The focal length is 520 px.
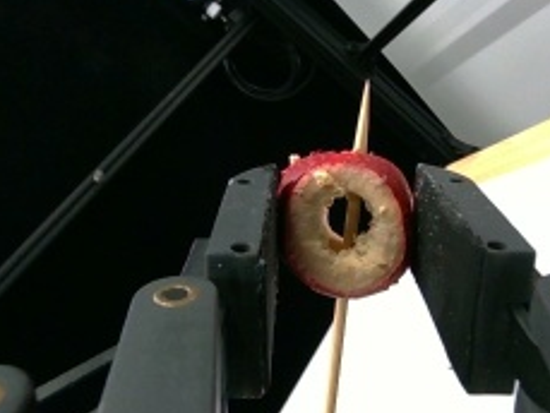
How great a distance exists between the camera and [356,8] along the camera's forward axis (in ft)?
5.844

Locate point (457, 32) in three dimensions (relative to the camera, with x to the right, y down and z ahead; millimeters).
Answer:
(598, -570, 1644)

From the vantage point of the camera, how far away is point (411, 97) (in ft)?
5.429

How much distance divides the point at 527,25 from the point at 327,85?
0.628 m

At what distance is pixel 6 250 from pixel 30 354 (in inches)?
8.86

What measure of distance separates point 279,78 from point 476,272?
1559 millimetres

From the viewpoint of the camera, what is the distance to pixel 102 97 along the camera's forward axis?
131.7cm

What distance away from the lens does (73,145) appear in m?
1.262

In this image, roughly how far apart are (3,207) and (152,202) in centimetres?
32.6

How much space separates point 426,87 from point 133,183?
1.112 meters

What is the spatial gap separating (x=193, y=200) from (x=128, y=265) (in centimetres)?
23.3

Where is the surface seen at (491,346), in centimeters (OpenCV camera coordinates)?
(3.1, 2.0, 7.4)

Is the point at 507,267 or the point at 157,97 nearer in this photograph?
the point at 507,267

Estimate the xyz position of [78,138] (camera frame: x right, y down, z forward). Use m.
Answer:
(-0.471, -0.166, 1.271)

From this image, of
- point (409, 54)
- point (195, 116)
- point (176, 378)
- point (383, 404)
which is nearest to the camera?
point (176, 378)

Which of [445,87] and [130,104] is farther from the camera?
[445,87]

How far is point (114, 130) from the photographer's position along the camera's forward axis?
4.300 ft

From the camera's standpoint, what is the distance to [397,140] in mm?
1679

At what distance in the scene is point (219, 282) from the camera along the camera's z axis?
0.241 ft

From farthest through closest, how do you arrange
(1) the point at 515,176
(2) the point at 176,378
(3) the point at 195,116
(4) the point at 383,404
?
(3) the point at 195,116
(1) the point at 515,176
(4) the point at 383,404
(2) the point at 176,378

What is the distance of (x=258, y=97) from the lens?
1513 millimetres

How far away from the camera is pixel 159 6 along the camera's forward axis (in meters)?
1.432

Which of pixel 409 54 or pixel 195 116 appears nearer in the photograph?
pixel 195 116
